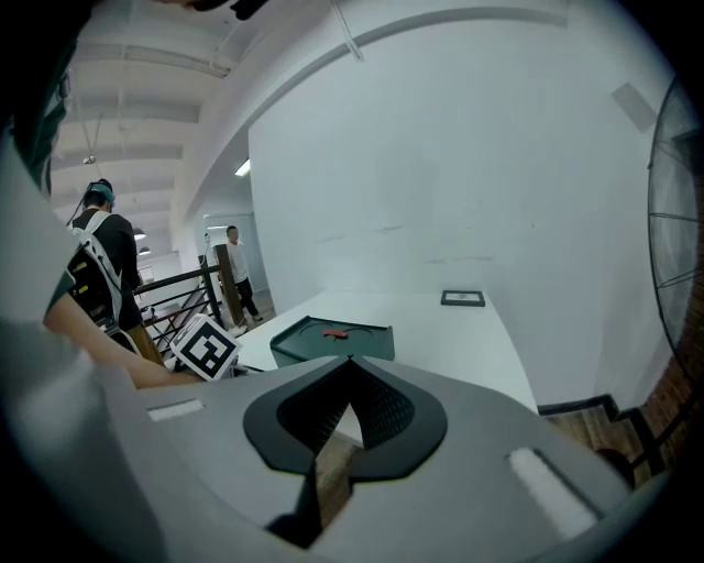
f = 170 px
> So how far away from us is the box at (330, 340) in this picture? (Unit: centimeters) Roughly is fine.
The box at (330, 340) appears at a camera distance of 34 cm.
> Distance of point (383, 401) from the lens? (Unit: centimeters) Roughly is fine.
Point (383, 401) appears at a camera distance of 7 cm.
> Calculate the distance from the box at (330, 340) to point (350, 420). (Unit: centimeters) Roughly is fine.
In the real scene, the box at (330, 340) and point (350, 420) are separated by 16 cm, point to point.
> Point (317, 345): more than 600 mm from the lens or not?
no
